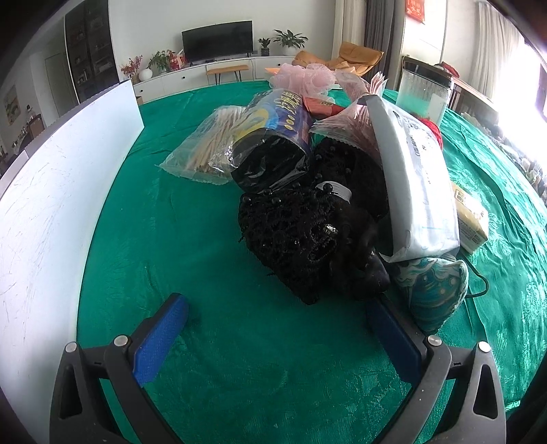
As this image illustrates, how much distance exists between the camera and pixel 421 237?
98mm

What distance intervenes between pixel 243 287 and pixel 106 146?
8.90 inches

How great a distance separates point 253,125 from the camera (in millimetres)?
120

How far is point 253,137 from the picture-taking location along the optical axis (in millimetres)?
116

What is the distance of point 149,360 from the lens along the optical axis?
6.2 centimetres

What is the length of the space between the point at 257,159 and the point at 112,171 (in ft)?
0.628

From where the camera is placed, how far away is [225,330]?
0.101 m

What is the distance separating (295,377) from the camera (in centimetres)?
8.6

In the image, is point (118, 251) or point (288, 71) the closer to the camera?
point (118, 251)

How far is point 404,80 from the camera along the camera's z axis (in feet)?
0.675

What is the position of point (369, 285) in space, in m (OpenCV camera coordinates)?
(0.042, 0.023, 0.087)

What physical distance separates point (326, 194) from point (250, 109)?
9.5 centimetres

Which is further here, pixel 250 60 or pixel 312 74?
pixel 250 60

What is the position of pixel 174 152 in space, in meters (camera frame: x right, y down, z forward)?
(-0.098, -0.079, 0.175)

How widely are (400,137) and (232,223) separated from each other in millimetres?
126

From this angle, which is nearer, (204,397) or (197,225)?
(204,397)

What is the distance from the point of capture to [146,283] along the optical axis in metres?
0.116

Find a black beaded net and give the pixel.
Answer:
[294,236]
